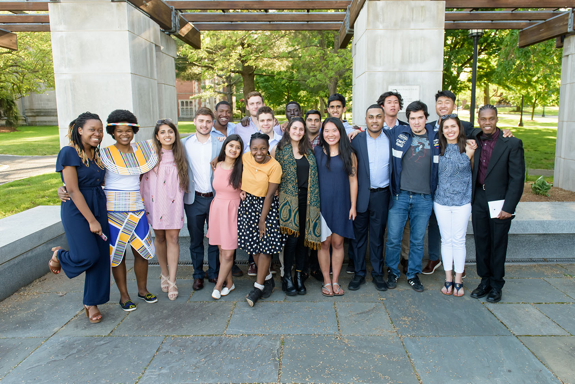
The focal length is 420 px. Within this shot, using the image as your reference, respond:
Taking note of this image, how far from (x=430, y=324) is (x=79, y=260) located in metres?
3.16

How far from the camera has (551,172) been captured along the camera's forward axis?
36.2ft

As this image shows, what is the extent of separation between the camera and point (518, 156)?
3912 mm

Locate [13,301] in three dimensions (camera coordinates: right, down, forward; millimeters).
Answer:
(-2837, 1140, 4320)

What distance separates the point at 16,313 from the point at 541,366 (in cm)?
460

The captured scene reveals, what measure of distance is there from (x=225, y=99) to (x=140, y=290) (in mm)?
33468

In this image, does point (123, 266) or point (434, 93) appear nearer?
point (123, 266)

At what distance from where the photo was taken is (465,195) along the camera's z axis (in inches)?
165

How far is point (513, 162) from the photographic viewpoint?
393cm

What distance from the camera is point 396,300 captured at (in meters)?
4.23

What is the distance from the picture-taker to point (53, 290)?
4594 mm

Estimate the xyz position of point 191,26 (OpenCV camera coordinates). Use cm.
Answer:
(-180, -310, 781)

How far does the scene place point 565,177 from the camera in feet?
26.2

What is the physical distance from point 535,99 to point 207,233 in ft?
114

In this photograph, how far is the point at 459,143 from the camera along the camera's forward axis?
416cm

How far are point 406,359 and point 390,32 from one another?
4.53 meters

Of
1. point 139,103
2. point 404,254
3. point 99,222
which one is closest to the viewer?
point 99,222

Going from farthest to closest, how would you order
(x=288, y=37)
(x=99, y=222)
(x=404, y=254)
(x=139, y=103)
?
(x=288, y=37) > (x=139, y=103) > (x=404, y=254) > (x=99, y=222)

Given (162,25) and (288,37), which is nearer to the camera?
(162,25)

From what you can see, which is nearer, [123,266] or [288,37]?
[123,266]

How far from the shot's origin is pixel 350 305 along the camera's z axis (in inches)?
162

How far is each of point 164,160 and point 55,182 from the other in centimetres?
702

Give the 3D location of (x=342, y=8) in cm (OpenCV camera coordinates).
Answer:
(93, -314, 712)
